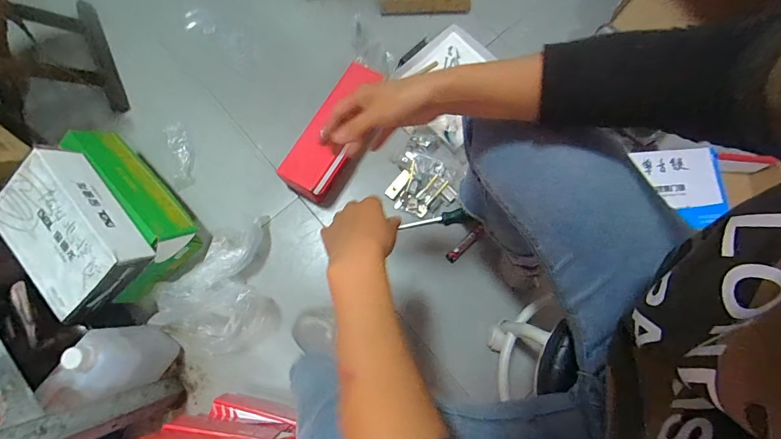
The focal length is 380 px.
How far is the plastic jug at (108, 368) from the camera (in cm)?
61.4
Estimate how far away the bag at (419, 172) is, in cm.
81.4
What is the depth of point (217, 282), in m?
0.672
